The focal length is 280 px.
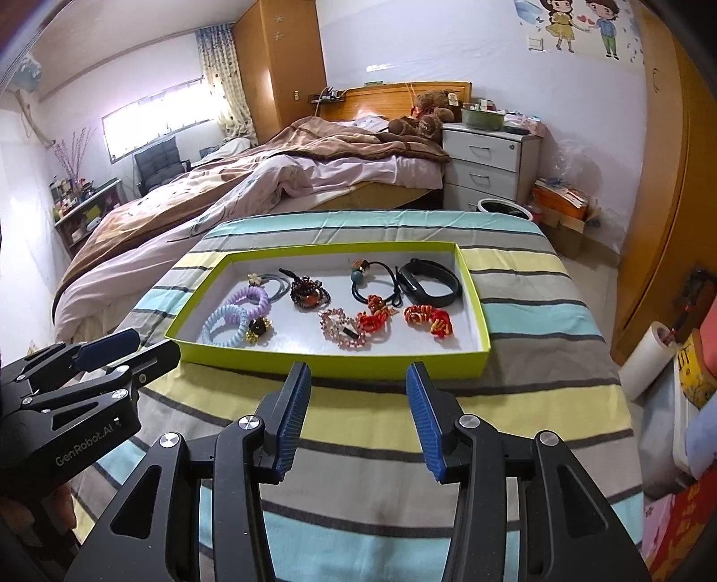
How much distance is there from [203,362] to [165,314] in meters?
0.12

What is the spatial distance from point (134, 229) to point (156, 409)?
3.014 feet

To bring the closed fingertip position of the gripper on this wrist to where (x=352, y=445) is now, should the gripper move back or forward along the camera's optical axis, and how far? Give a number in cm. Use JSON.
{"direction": "forward", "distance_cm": 3.7}

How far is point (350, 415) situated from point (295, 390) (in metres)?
0.10

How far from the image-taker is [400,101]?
152.6 centimetres

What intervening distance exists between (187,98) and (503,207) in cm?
303.0

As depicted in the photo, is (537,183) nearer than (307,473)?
No

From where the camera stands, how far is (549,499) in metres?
0.04

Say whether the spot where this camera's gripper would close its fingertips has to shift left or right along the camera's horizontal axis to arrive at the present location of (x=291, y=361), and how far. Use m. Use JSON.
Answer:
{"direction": "left", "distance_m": 0.049}

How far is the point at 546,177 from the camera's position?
1116 millimetres

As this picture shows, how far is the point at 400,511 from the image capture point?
0.418ft

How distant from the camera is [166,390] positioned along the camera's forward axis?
0.21 meters

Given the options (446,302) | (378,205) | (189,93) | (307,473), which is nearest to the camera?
(307,473)

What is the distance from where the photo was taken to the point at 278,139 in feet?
6.30

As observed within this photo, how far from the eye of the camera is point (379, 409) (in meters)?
0.19

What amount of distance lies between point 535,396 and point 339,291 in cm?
21.1

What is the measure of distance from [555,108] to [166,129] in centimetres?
325.3

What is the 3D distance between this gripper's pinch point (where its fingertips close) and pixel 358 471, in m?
0.08

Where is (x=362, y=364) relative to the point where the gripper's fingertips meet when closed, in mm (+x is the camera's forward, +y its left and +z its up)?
(59, -3, -8)

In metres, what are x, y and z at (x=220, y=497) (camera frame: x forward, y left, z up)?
(0.047, 0.032, -0.046)

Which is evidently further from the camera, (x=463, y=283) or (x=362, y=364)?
(x=463, y=283)

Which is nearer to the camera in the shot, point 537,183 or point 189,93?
point 537,183

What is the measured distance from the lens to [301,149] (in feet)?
3.08

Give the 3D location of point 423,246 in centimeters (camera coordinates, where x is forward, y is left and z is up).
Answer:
(29.0, -7.3, 5.9)

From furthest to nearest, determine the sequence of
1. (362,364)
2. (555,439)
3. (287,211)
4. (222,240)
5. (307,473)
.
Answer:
(287,211) → (222,240) → (362,364) → (307,473) → (555,439)

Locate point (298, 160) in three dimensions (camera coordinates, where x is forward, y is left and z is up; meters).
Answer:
(0.903, 0.213, 0.516)

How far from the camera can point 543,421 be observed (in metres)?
0.15
